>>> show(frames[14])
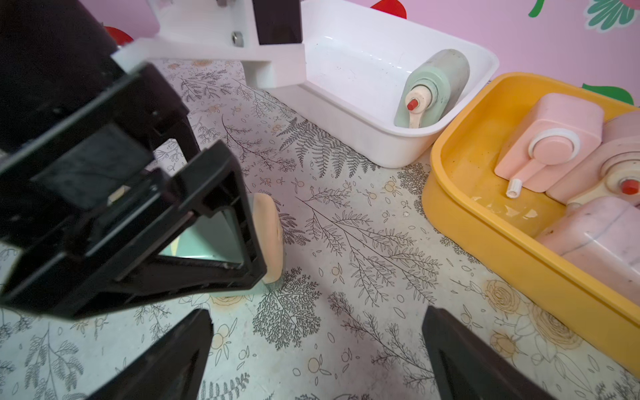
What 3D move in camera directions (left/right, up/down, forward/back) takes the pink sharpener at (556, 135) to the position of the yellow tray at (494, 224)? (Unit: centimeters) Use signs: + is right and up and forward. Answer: (-10.0, -7.3, -5.0)
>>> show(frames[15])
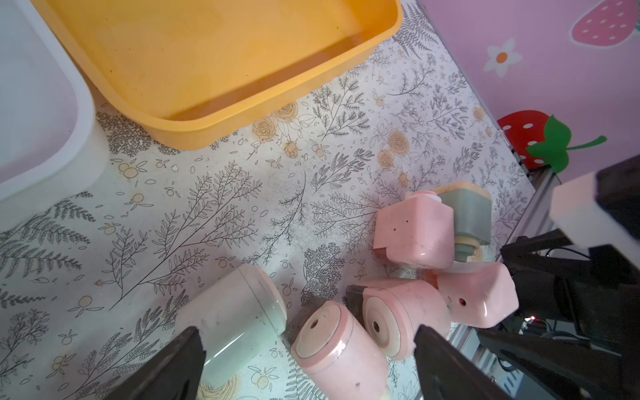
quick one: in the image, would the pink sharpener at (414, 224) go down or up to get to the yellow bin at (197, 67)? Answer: up
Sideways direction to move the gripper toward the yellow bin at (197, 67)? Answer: left
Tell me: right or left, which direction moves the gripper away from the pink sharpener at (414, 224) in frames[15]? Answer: left
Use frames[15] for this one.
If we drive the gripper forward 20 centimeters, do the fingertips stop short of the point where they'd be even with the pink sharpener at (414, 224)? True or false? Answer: False.
